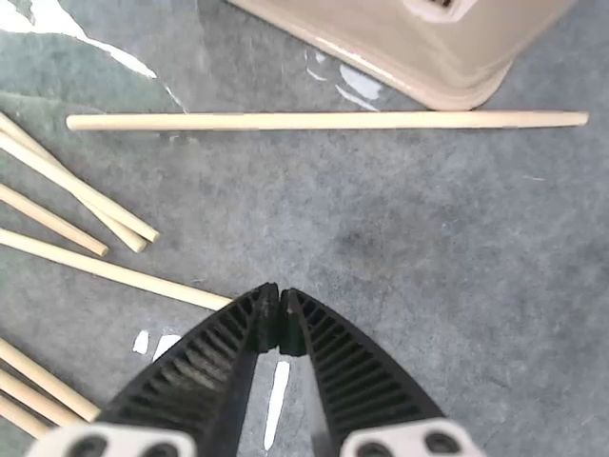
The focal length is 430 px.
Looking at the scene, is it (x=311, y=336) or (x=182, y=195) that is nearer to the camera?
(x=311, y=336)

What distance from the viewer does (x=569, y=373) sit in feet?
0.514

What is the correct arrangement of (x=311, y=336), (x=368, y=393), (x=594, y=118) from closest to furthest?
1. (x=368, y=393)
2. (x=311, y=336)
3. (x=594, y=118)

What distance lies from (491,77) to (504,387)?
0.368 ft

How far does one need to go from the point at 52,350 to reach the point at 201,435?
0.445 ft

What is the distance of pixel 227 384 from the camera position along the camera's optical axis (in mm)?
88

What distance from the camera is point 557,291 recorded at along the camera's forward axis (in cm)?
15.7

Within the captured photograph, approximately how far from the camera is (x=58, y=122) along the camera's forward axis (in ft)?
0.586

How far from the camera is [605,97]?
6.06 inches

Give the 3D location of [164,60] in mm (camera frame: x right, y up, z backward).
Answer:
(-54, 65, -173)

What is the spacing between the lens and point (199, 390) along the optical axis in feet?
0.282

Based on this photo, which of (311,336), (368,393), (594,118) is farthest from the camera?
(594,118)

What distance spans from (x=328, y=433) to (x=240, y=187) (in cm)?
10.9

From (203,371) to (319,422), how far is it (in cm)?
2.6

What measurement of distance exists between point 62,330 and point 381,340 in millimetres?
129

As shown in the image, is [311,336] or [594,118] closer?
[311,336]

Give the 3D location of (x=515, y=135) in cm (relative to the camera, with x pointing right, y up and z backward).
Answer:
(7.9, 3.2, -15.8)

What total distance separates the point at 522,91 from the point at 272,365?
13.8 cm

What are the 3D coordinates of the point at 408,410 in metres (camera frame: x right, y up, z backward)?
(0.021, -0.036, -0.083)

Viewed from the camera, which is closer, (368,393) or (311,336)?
(368,393)

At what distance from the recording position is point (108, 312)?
17.6 cm

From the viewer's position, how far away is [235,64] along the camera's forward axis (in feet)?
0.557

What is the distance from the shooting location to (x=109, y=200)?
0.574ft
